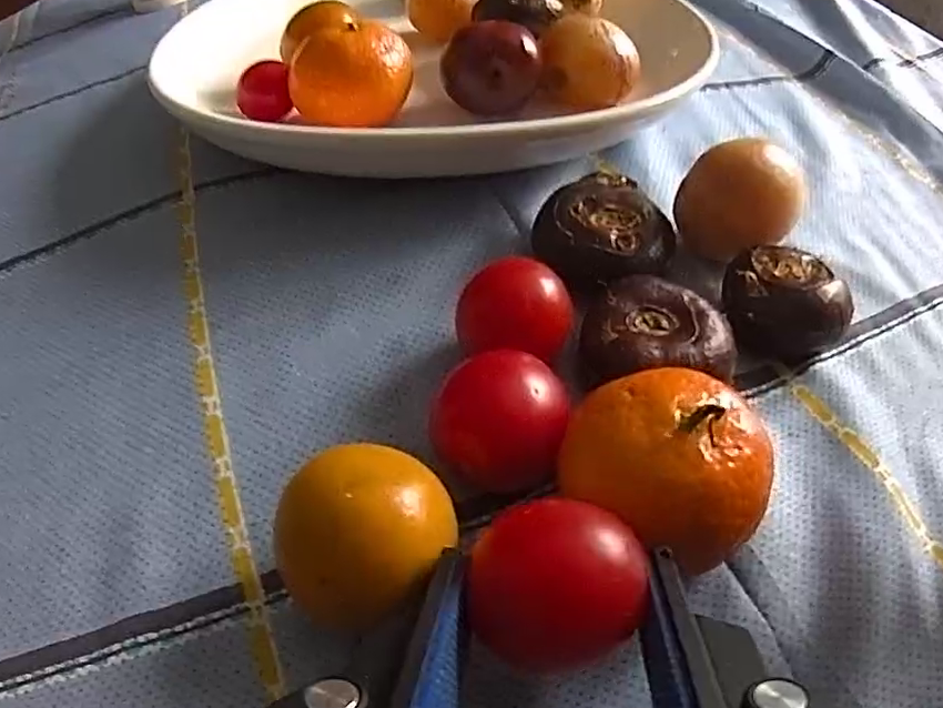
Would the mandarin at (x=666, y=465) appear on the left or right if this photo were shown unmirrored?
Answer: Right.
After a left-right flip of the picture, where would the yellow-orange fruit at (x=366, y=534) sit relative to the tan round fruit at (x=738, y=199): left or right?
Answer: Right.
Sweeping across the image from its right edge, which of the tan round fruit at (x=738, y=199) or the red tomato at (x=558, y=587) would the gripper draw level with first?
Answer: The tan round fruit.
Raising the minimum range of a depth filter until one of the mandarin at (x=666, y=465) or the tan round fruit at (x=738, y=199) is dropped, which goes first?
Answer: The mandarin.
